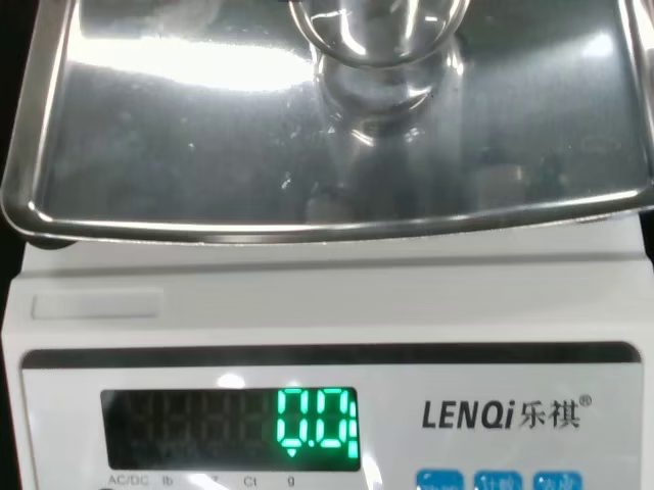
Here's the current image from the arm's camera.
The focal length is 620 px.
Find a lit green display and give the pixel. <317, 418>
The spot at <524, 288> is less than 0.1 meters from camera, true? No.
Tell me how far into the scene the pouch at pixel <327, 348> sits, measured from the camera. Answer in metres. I can't see the pouch here.
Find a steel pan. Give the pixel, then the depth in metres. <205, 132>, 0.184 meters
